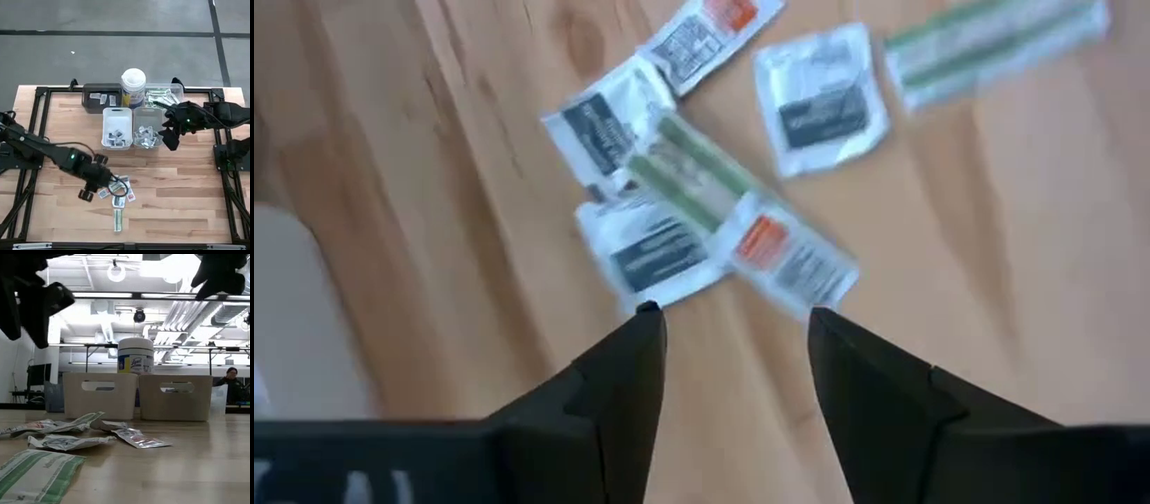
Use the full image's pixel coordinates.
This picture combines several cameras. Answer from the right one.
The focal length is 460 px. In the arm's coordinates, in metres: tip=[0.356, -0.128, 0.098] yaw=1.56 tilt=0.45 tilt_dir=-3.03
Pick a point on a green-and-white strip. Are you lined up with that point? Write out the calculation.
Green-and-white strip: pixel (997, 41)
Going straight down, the gripper lands at: (740, 320)
Gap right in the image ≈ 0.112 m
Gap up in the image ≈ 0.119 m
Image right, in the arm's axes = (cos(yaw), sin(yaw)) = (cos(1.56), sin(1.56)) = (0.011, 1.000)
Image up, in the arm's axes = (-sin(yaw), cos(yaw)) = (-1.000, 0.011)
Move = gap right × image right + gap up × image up = 0.112 × (0.011, 1.000) + 0.119 × (-1.000, 0.011) = (-0.118, 0.113) m
Goal = tip + move = (0.356, -0.128) + (-0.118, 0.113) = (0.238, -0.015) m
Length of the move = √((-0.118)² + 0.113²) = 0.163 m
Lined up (within 0.02 m)? 0.163 ≥ 0.02, so no
